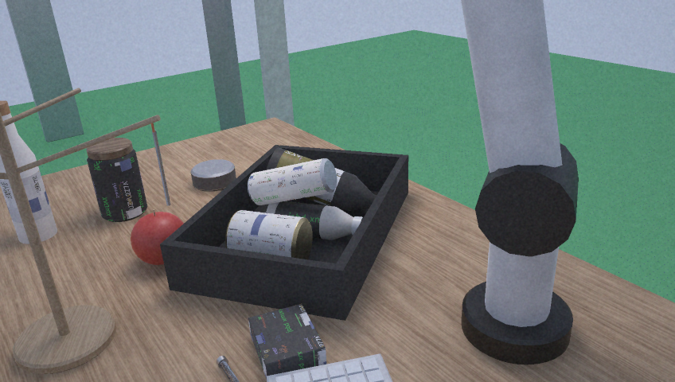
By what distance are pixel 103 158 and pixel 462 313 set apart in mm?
629

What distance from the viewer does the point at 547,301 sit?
0.629 metres

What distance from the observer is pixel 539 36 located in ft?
1.690

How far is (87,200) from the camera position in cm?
107.5

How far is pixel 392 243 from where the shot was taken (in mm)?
879

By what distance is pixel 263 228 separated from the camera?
796 mm

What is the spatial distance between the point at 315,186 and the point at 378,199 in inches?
3.85

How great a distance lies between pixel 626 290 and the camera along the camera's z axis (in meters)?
0.742

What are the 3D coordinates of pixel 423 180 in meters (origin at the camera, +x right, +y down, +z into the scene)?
(0.447, -0.056, 2.918)

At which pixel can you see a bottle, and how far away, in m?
(319, 218), 0.864 m

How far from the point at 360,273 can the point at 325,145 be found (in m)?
0.560

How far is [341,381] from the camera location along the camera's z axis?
23.48 inches

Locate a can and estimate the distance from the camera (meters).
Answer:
(212,175), 1.068 meters

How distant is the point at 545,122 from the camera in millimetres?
542

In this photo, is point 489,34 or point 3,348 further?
point 3,348

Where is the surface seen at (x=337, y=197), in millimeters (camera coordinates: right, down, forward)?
(-1, 11, 925)

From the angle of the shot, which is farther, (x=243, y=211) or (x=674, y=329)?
(x=243, y=211)

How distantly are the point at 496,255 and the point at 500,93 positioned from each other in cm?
18.6

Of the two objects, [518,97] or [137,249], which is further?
[137,249]
